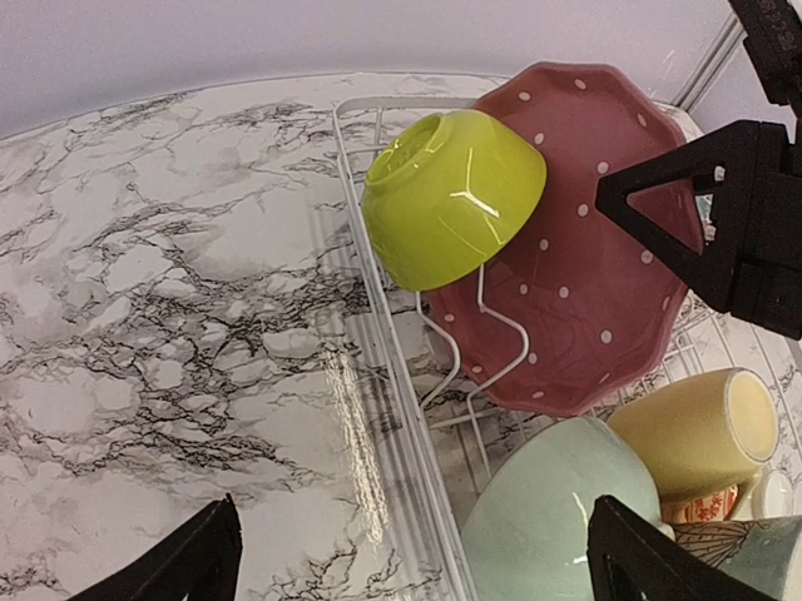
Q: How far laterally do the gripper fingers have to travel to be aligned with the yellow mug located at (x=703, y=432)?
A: My estimate is 0.155 m right.
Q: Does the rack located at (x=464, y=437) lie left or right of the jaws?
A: Pretty sure it's right.
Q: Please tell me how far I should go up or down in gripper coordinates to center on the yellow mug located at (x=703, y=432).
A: Go 0.048 m down.
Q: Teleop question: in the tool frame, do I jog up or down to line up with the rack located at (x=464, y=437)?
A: Move the gripper down.
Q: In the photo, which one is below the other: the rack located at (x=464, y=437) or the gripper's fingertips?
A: In the photo, the gripper's fingertips are below the rack located at (x=464, y=437).
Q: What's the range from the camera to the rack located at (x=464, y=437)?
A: Depth: 0.273 m.
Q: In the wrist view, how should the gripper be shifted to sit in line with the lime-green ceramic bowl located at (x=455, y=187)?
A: Translate 0.020 m right and 0.059 m up.
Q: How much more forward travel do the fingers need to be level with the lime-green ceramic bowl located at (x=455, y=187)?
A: Roughly 0.135 m ahead of the tips.
